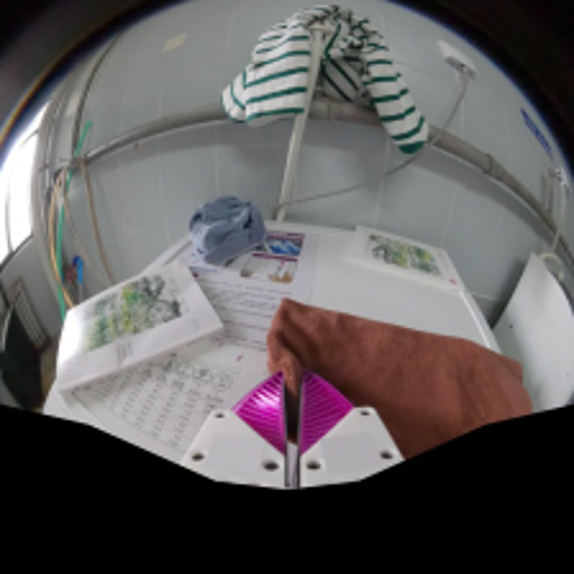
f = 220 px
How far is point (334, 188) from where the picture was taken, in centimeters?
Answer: Estimated at 47.0 centimeters.
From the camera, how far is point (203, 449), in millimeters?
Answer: Somewhere near 66 millimeters.
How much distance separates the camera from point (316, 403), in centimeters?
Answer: Depth: 10.7 centimeters.
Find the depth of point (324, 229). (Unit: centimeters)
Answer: I'd estimate 48.9 centimeters.
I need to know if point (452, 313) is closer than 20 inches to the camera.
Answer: Yep
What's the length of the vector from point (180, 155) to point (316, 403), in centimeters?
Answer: Best guess: 63.3 centimeters.
